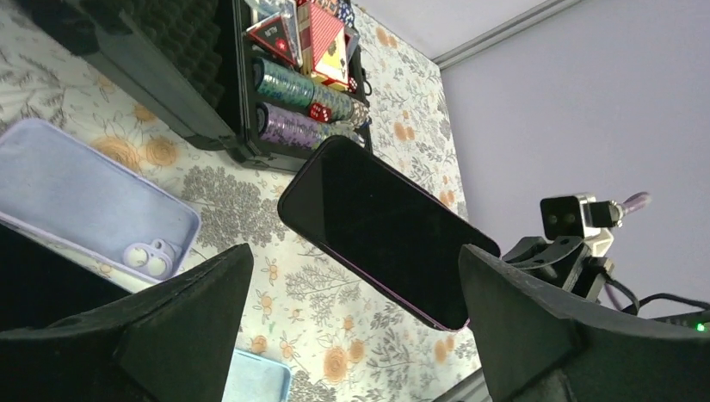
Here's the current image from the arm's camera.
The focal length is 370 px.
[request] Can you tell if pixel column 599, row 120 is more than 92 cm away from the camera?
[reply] No
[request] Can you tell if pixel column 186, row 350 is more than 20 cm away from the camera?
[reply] No
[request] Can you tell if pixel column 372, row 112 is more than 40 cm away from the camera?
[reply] Yes
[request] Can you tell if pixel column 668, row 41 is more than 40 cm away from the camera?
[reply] Yes
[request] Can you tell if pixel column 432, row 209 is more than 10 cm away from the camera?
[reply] Yes
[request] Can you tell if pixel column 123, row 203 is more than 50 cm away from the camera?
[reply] No
